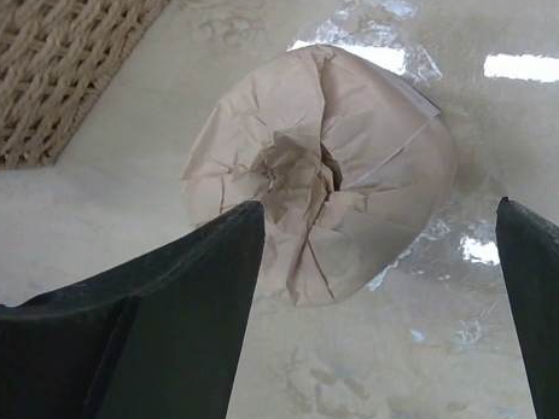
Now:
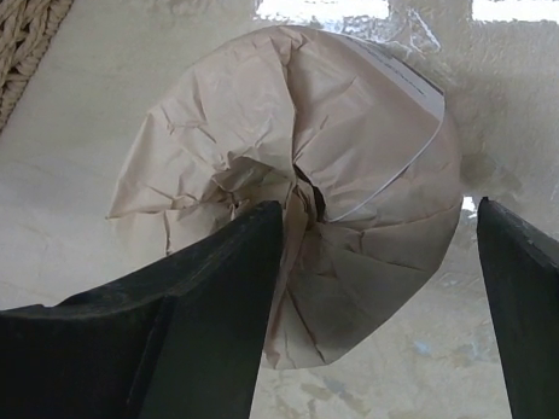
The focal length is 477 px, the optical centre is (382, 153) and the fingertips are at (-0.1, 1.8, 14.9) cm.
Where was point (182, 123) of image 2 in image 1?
[242, 111]
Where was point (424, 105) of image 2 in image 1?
[419, 106]
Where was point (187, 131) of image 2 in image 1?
[245, 116]
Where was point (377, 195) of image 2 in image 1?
[380, 167]
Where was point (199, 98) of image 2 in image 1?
[256, 93]
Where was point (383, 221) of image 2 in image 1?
[383, 187]
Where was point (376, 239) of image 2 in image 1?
[377, 201]
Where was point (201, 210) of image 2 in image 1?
[248, 177]
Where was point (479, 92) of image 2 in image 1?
[473, 114]
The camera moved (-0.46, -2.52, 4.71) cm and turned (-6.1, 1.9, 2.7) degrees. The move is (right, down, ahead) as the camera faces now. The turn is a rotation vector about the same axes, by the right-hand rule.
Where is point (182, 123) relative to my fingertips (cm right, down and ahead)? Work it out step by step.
In image 1: (242, 111)
Lens distortion: small
With the camera's turn undone = (242, 111) rotated by (6.1, -1.9, -2.7) degrees = (219, 66)
Parallax in y = 66 − 123 = -57 px
Pixels from centre = 66 − 153 = -87 px
Depth = (focal length × move down − pixels from centre × move ahead) ÷ parallax = (477 × (-2.52) − (-87) × 4.71) ÷ (-57) = (-1202.04 − (-409.77)) ÷ (-57) = -792.27 ÷ (-57) = 13.9 cm
Right of the camera = (x − centre x) × depth ÷ focal length = (182 − 382) × 13.9 ÷ 477 = -5.8 cm
Down from the camera = (y − centre y) × depth ÷ focal length = (123 − 153) × 13.9 ÷ 477 = -0.9 cm
Offset = (right, down, depth) − fingertips = (-5.8, -0.9, 13.9) − (-0.1, 1.8, 14.9) = (-5.7, -2.7, -1.0) cm
Is that point where the fingertips would close? no
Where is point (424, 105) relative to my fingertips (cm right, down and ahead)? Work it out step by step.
In image 1: (419, 106)
Lens distortion: small
With the camera's turn undone = (419, 106) rotated by (6.1, -1.9, -2.7) degrees = (400, 53)
Parallax in y = 53 − 105 = -52 px
Pixels from centre = 53 − 153 = -100 px
Depth = (focal length × move down − pixels from centre × move ahead) ÷ parallax = (477 × (-2.52) − (-100) × 4.71) ÷ (-52) = (-1202.04 − (-471)) ÷ (-52) = -731.04 ÷ (-52) = 14.1 cm
Right of the camera = (x − centre x) × depth ÷ focal length = (424 − 382) × 14.1 ÷ 477 = 1.2 cm
Down from the camera = (y − centre y) × depth ÷ focal length = (105 − 153) × 14.1 ÷ 477 = -1.4 cm
Offset = (right, down, depth) − fingertips = (1.2, -1.4, 14.1) − (-0.1, 1.8, 14.9) = (1.3, -3.2, -0.8) cm
Is that point where the fingertips would close? no
